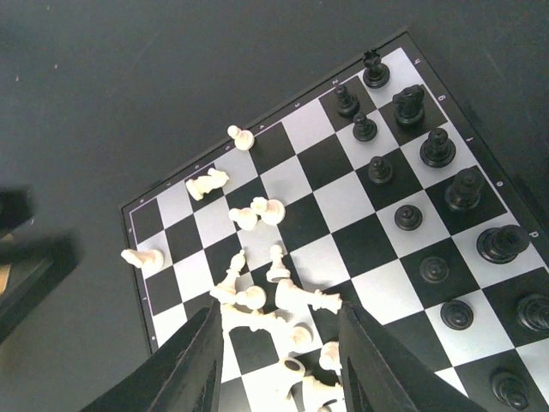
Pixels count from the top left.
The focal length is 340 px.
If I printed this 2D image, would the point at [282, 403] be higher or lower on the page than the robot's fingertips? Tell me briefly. In the 2D image, the point at [282, 403] appears lower than the robot's fingertips.
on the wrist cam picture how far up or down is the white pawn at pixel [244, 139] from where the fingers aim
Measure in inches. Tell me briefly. Looks like 0.2 inches up.
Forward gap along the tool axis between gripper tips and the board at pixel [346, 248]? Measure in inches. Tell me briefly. 4.4 inches from the fingertips.
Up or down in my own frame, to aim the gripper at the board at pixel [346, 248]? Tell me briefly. It's down in the gripper's frame.
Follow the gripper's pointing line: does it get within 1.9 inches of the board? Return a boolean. False
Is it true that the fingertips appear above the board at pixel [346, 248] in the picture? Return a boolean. False.
